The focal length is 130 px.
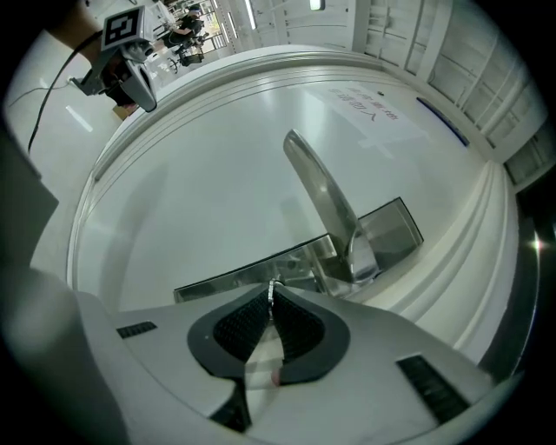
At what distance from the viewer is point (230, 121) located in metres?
0.248

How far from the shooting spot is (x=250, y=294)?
8.8 cm

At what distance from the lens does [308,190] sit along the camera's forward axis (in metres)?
0.100

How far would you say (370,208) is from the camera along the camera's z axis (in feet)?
0.484

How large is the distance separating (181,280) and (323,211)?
0.633 feet

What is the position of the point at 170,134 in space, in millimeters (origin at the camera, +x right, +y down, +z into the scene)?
(-320, -261, 286)

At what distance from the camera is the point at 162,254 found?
162 mm

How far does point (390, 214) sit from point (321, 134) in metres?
0.170

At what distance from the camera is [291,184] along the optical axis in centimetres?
17.1

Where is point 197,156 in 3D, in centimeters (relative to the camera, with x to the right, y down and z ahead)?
(-15.6, -12.6, 22.0)

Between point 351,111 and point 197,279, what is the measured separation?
0.423m

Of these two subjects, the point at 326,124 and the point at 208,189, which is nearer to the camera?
the point at 208,189

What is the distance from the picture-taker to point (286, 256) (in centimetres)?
13.8

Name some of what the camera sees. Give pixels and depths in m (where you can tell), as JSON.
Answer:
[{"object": "thin metal key", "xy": [271, 286]}, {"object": "lock plate", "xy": [234, 276], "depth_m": 0.139}]

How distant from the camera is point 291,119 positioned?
0.730ft

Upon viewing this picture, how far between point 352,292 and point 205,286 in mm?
166

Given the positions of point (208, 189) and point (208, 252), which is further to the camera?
point (208, 189)

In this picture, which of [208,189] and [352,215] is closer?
[352,215]
